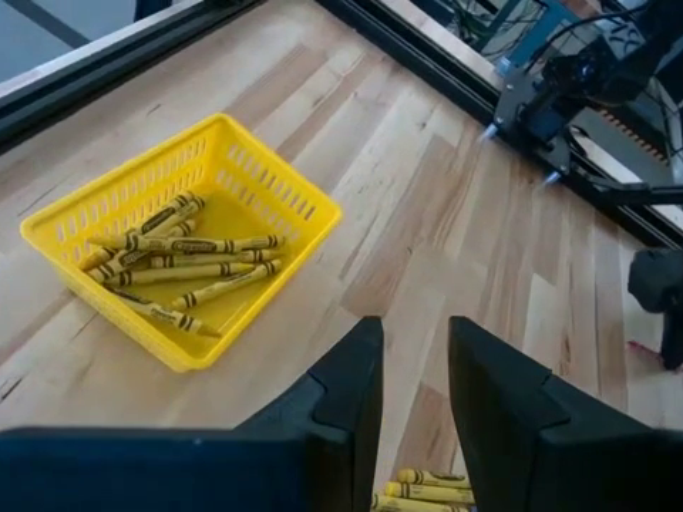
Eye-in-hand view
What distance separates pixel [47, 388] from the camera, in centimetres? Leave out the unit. 24.9
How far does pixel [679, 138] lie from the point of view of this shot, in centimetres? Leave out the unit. 355.5
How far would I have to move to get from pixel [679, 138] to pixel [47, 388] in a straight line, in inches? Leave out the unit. 178.6
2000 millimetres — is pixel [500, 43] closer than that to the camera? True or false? False.
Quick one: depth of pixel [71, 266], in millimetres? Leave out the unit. 231
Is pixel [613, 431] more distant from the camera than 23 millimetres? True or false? True.
